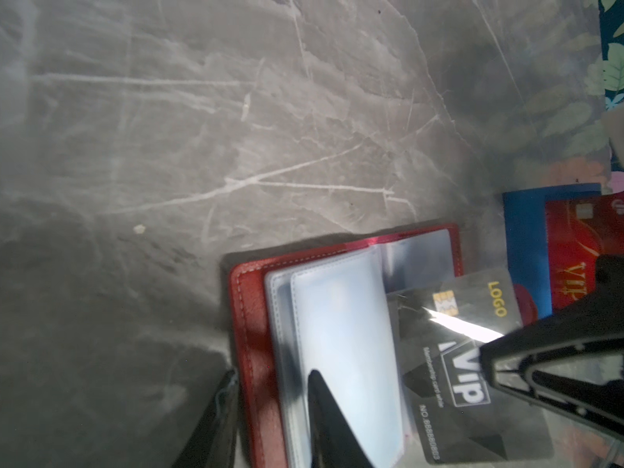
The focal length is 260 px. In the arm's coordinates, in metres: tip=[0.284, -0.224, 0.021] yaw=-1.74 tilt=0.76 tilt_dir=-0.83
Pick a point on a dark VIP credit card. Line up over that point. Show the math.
Dark VIP credit card: pixel (454, 364)
Where the gripper would land: (273, 376)
Gap right in the picture: about 0.085 m
Gap up in the picture: about -0.005 m (measured in the arm's xy plane; from this camera angle, the point appears above the landing spot)
Picture right, in the arm's axes = (cos(yaw), sin(yaw)) = (cos(-1.74), sin(-1.74)) = (-0.168, -0.986)
Picture up, in the arm's axes = (-sin(yaw), cos(yaw)) = (0.986, -0.168)
Move = gap right * picture right + gap up * picture up = 0.085 * (-0.168, -0.986) + (-0.005) * (0.986, -0.168) = (-0.019, -0.083) m
New position = tip + move = (0.284, -0.224) + (-0.019, -0.083) = (0.265, -0.307) m
Length of the move = sqrt((-0.019)^2 + (-0.083)^2) = 0.085 m
Lined up before moving (within 0.02 m)? 0.085 >= 0.02, so no
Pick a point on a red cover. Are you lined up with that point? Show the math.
Red cover: pixel (250, 316)
Where the gripper would land: (273, 376)
Gap right in the picture: about -0.010 m
Gap up in the picture: about 0.022 m
Picture right, in the arm's axes = (cos(yaw), sin(yaw)) = (cos(-1.74), sin(-1.74)) = (-0.168, -0.986)
Picture up, in the arm's axes = (-sin(yaw), cos(yaw)) = (0.986, -0.168)
Move = gap right * picture right + gap up * picture up = -0.010 * (-0.168, -0.986) + 0.022 * (0.986, -0.168) = (0.023, 0.006) m
New position = tip + move = (0.284, -0.224) + (0.023, 0.006) = (0.307, -0.218) m
Length of the move = sqrt(0.023^2 + 0.006^2) = 0.024 m
Lined up (within 0.02 m)? 0.024 >= 0.02, so no
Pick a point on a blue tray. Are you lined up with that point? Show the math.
Blue tray: pixel (526, 243)
Where the gripper would land: (273, 376)
Gap right in the picture: about 0.228 m
Gap up in the picture: about 0.055 m
Picture right, in the arm's axes = (cos(yaw), sin(yaw)) = (cos(-1.74), sin(-1.74)) = (-0.168, -0.986)
Picture up, in the arm's axes = (-sin(yaw), cos(yaw)) = (0.986, -0.168)
Move = gap right * picture right + gap up * picture up = 0.228 * (-0.168, -0.986) + 0.055 * (0.986, -0.168) = (0.016, -0.234) m
New position = tip + move = (0.284, -0.224) + (0.016, -0.234) = (0.300, -0.458) m
Length of the move = sqrt(0.016^2 + (-0.234)^2) = 0.235 m
Lined up (within 0.02 m)? 0.235 >= 0.02, so no
